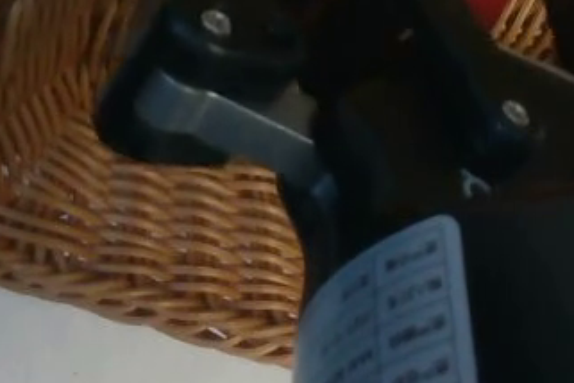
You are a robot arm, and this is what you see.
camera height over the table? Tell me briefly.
The camera is 10.8 inches above the table.
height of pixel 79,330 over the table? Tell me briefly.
Pixel 79,330 is 0.0 inches above the table.
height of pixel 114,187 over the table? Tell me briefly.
Relative to the table, the height of pixel 114,187 is 1.2 inches.
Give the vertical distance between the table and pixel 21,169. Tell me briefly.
Measured up from the table, pixel 21,169 is at 1.6 inches.
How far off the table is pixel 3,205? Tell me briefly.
Measured up from the table, pixel 3,205 is at 2.0 inches.
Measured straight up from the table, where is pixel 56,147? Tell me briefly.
Relative to the table, the height of pixel 56,147 is 1.1 inches.
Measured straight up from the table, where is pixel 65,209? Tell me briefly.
Measured up from the table, pixel 65,209 is at 1.7 inches.
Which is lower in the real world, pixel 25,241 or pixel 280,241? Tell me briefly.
The one that's lower is pixel 280,241.
